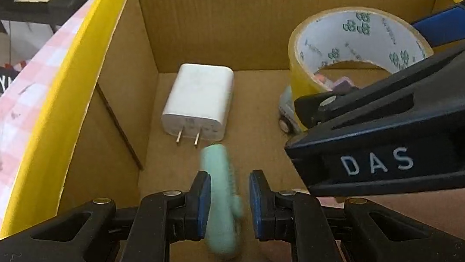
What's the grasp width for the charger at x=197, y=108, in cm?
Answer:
~4.4 cm.
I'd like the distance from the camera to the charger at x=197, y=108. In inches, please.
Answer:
~8.6 in.
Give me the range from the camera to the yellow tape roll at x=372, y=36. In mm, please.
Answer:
~192 mm.
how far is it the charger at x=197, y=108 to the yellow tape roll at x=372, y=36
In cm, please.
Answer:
~12.6 cm.
